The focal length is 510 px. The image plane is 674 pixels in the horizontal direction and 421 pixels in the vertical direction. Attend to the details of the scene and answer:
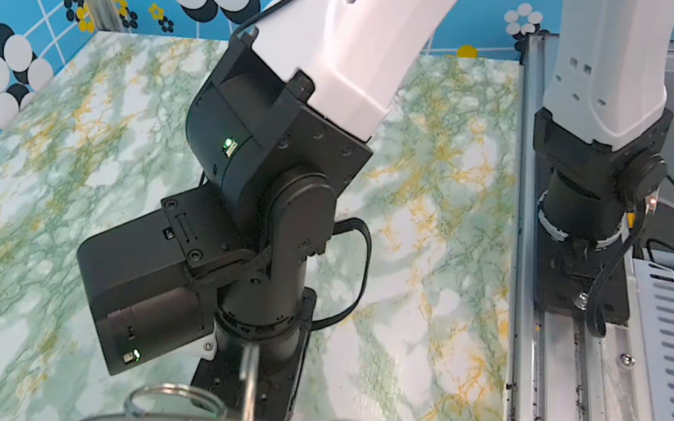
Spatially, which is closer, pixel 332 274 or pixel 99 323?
pixel 99 323

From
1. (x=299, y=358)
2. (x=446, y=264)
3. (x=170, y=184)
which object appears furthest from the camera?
(x=170, y=184)

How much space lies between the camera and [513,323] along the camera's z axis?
502 mm

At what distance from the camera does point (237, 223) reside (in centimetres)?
24.7

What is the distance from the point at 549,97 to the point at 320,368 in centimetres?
28.6

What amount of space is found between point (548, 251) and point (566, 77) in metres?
0.17

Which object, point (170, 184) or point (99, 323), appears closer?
point (99, 323)

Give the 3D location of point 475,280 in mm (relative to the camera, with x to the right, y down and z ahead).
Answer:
(123, 59, 524)

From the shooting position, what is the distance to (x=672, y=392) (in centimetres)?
46.2

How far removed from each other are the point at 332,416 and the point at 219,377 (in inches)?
5.63

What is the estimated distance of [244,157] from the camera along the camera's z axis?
22.4cm

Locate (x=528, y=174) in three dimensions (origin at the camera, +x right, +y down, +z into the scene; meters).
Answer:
(0.197, -0.040, 0.603)

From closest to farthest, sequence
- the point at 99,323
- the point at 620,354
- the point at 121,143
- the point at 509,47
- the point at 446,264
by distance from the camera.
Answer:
the point at 99,323, the point at 620,354, the point at 446,264, the point at 121,143, the point at 509,47

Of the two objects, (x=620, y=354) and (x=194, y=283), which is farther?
(x=620, y=354)

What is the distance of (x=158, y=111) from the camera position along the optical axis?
2.278 feet

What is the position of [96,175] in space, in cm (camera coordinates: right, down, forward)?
(-31.6, -4.4, 61.4)

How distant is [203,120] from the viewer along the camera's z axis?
0.794ft

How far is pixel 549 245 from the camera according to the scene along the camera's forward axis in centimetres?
53.0

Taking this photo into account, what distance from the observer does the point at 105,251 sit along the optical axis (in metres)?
0.24

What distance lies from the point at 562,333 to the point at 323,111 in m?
0.36

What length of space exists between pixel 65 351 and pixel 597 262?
50.0cm

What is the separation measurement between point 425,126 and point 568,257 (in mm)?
222

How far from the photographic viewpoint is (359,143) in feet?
0.79
